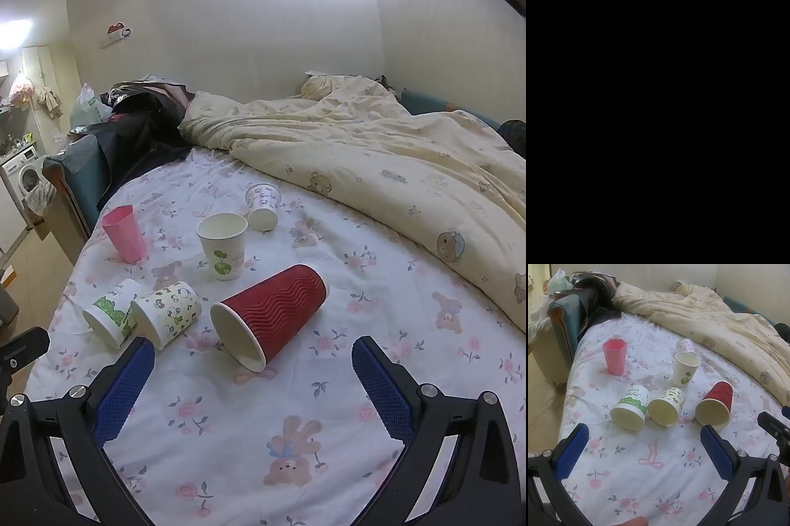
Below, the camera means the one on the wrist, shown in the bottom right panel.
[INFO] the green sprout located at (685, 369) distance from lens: 32 centimeters.
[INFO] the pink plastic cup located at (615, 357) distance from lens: 34 centimeters.
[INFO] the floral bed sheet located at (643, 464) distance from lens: 22 centimeters.
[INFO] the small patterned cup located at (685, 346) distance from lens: 43 centimeters.
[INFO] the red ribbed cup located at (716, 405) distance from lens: 24 centimeters.
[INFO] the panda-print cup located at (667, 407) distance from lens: 25 centimeters.
